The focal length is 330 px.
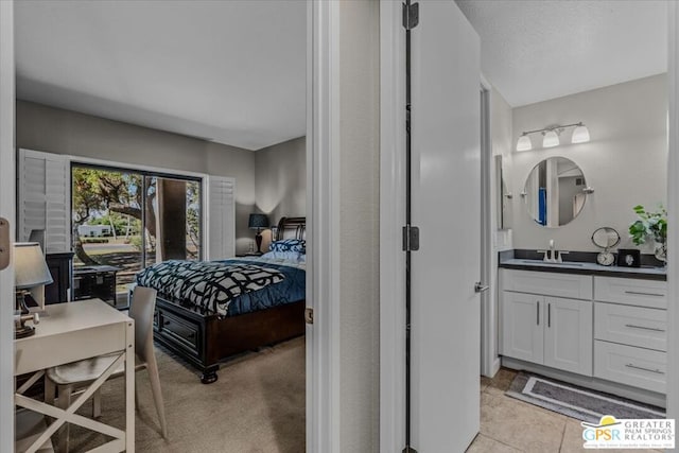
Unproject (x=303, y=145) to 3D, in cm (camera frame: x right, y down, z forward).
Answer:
(-58, -131, 537)

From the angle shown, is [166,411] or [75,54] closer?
[166,411]

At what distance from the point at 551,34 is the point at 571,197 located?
1.50 metres

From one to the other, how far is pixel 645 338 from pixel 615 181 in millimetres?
1266

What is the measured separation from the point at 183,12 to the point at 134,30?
0.51m

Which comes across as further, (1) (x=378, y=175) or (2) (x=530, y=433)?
(2) (x=530, y=433)

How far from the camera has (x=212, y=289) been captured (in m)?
2.70

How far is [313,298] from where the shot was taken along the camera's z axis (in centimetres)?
118

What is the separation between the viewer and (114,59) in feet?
9.64

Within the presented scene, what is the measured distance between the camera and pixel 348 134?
1235 mm

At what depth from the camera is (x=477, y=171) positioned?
71.5 inches

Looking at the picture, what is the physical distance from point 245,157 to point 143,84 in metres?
2.71

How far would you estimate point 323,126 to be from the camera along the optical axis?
3.78 ft

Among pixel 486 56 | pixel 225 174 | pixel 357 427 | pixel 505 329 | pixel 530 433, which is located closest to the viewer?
pixel 357 427

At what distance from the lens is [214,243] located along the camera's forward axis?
18.1 ft

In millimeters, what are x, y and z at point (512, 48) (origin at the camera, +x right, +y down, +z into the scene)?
(1155, -1187, 2205)

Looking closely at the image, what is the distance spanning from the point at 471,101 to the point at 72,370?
2.42 m

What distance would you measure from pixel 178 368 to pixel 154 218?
10.3 feet

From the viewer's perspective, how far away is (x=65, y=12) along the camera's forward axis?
7.61 feet

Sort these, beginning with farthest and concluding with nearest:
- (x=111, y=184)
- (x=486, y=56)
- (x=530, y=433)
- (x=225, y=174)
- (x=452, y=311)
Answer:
(x=225, y=174)
(x=111, y=184)
(x=486, y=56)
(x=530, y=433)
(x=452, y=311)

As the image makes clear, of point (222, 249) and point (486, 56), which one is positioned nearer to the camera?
point (486, 56)

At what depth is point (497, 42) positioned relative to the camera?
215 cm

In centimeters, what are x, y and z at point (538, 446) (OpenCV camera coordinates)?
(108, 119, 179)
